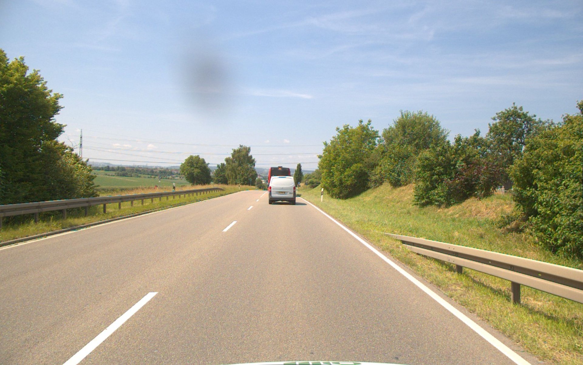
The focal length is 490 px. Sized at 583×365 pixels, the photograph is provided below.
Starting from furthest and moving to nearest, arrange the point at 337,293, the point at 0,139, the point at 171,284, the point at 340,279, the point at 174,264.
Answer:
the point at 0,139 → the point at 174,264 → the point at 340,279 → the point at 171,284 → the point at 337,293

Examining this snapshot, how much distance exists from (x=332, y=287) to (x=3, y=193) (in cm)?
1524

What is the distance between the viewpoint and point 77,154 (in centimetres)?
2575

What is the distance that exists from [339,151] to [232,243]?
3866cm

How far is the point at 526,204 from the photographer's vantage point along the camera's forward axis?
1409cm

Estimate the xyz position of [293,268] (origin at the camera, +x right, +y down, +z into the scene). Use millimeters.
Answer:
(-42, 1493, 8668)

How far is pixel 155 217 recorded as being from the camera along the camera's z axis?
19682 millimetres

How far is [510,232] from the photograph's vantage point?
14.4 meters

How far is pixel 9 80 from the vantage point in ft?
57.0

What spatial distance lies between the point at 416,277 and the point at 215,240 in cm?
616

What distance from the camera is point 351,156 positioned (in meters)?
49.5

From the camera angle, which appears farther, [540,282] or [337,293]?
[337,293]

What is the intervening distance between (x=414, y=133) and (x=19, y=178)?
3808 centimetres

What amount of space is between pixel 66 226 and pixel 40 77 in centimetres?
733

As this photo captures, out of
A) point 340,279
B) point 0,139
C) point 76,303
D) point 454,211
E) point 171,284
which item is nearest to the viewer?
point 76,303

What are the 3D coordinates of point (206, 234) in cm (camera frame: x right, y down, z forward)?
(-255, 148, 1393)

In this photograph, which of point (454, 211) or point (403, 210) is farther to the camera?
point (403, 210)

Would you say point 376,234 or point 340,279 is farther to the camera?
point 376,234

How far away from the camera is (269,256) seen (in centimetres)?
1005

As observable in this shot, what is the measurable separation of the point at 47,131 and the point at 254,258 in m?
15.7

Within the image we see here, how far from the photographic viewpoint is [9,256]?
959 cm

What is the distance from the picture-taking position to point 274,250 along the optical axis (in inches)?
422

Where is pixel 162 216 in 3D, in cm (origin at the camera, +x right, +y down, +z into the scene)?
(-567, 149, 2074)
